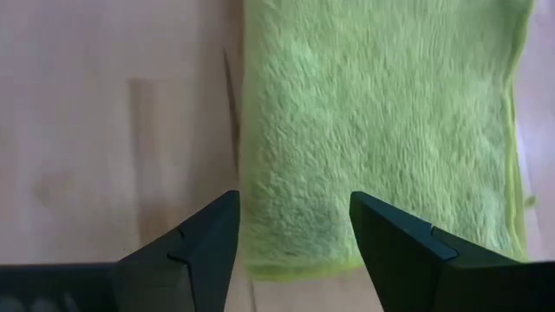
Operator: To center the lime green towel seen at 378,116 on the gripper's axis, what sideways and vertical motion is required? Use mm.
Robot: right 37 mm / up 26 mm
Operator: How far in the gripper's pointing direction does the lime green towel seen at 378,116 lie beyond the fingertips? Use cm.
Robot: 3.4 cm
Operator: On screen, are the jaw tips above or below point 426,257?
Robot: above
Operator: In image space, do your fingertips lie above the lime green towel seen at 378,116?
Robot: no
